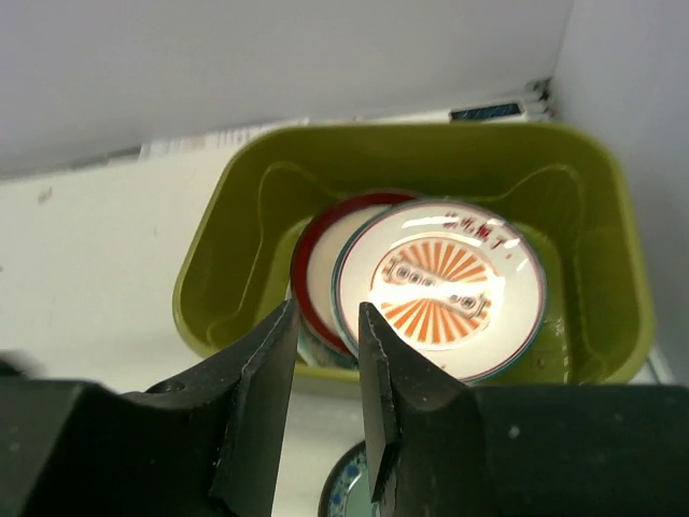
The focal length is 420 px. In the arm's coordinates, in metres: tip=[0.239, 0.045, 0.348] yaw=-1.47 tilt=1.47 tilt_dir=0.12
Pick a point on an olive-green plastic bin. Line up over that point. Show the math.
Olive-green plastic bin: at (542, 175)
Going straight down, the gripper lands at: (401, 460)
Offset right in the image ≈ 0.174 m
Offset up in the image ≈ 0.258 m
Image right, in the arm's axes = (cos(yaw), sin(yaw)) = (cos(-1.47), sin(-1.47)) = (0.101, -0.995)
Image up, in the arm's axes = (-sin(yaw), cos(yaw)) = (0.995, 0.101)
Move = offset right × image right + offset up × image up = 0.174 × (0.101, -0.995) + 0.258 × (0.995, 0.101) = (0.274, -0.147) m
Target = tip + move = (0.239, 0.045) + (0.274, -0.147) = (0.513, -0.102) m
Length of the move = √(0.274² + (-0.147)²) = 0.311 m
Lined up already (within 0.02 m)? 0.311 ≥ 0.02, so no
